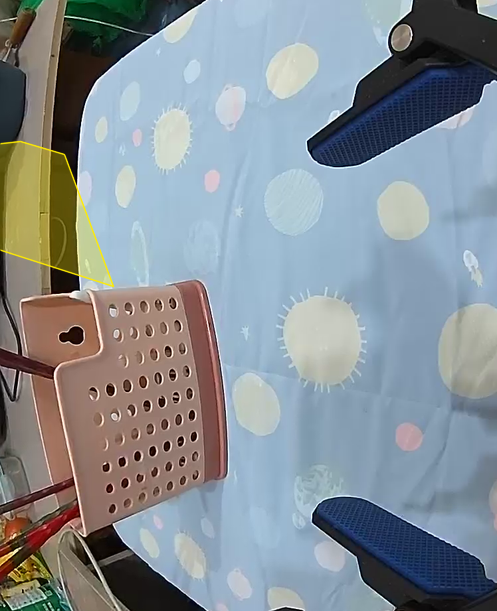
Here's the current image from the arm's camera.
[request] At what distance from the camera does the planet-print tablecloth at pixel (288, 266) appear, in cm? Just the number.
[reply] 29.1
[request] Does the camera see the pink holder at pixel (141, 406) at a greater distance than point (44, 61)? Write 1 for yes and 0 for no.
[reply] 0
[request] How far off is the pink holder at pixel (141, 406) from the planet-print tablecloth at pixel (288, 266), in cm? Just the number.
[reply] 14.9
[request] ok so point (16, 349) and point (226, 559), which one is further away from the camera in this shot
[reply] point (16, 349)
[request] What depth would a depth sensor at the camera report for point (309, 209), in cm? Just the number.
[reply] 27.5
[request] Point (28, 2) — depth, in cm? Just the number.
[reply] 72.6
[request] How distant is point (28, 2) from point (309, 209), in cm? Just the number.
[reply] 102.9
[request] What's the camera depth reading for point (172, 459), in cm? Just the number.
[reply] 31.5
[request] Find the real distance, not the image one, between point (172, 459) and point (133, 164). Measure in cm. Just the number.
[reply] 30.3
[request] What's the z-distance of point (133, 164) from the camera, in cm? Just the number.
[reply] 41.5
